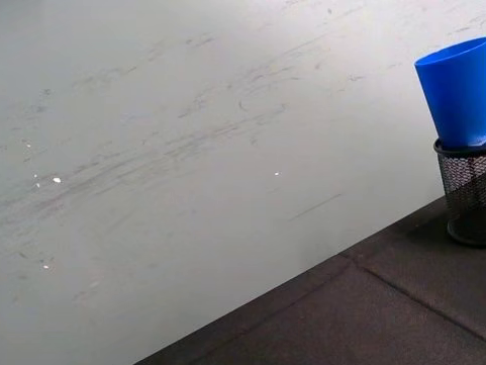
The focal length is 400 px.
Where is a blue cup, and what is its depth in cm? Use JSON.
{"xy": [455, 73], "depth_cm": 33.0}
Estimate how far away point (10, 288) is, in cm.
62.6
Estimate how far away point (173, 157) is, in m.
0.64
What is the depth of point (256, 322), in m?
0.41
